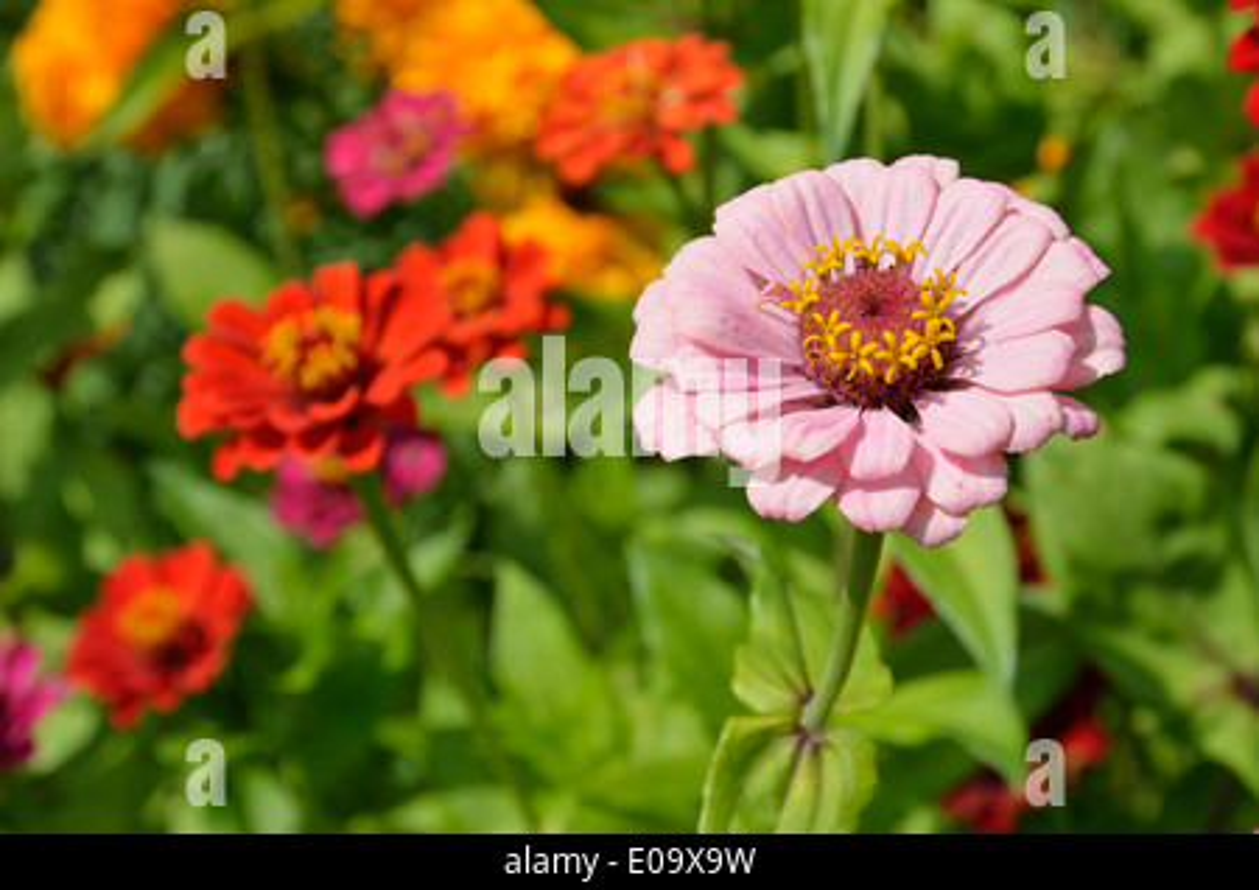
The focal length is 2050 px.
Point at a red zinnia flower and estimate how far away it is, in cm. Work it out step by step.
Location: (311, 368)
Opposite edges: (180, 421), (449, 314)
Apparent span = sqrt((449 - 180)^2 + (421 - 314)^2) = 289 px
Actual span ≈ 4.8 cm
Distance from the camera = focal length * actual span / apparent span = 2050 * 4.8 / 289 = 34.0 cm
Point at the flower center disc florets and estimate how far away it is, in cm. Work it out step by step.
Location: (871, 323)
Opposite edges: (815, 250), (930, 387)
Apparent span = sqrt((930 - 815)^2 + (387 - 250)^2) = 179 px
Actual span ≈ 2.5 cm
Distance from the camera = focal length * actual span / apparent span = 2050 * 2.5 / 179 = 28.6 cm
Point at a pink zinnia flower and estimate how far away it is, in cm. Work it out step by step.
Location: (877, 342)
Opposite edges: (636, 359), (1112, 320)
Apparent span = sqrt((1112 - 636)^2 + (359 - 320)^2) = 478 px
Actual span ≈ 6.6 cm
Distance from the camera = focal length * actual span / apparent span = 2050 * 6.6 / 478 = 28.3 cm
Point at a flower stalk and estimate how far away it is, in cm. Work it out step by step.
Location: (437, 639)
Opposite edges: (359, 477), (532, 829)
Apparent span = sqrt((532 - 359)^2 + (829 - 477)^2) = 392 px
Actual span ≈ 6.7 cm
Distance from the camera = focal length * actual span / apparent span = 2050 * 6.7 / 392 = 35.0 cm
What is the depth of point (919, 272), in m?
0.297
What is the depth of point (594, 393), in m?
0.449
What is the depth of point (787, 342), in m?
0.293
